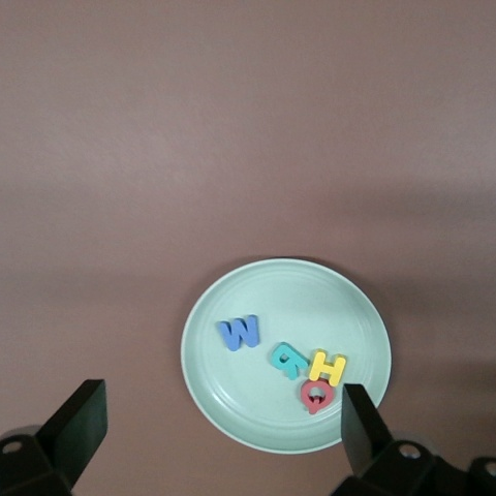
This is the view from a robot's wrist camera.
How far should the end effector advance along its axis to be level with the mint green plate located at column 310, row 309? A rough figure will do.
23 cm
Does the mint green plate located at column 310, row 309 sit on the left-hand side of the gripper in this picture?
no
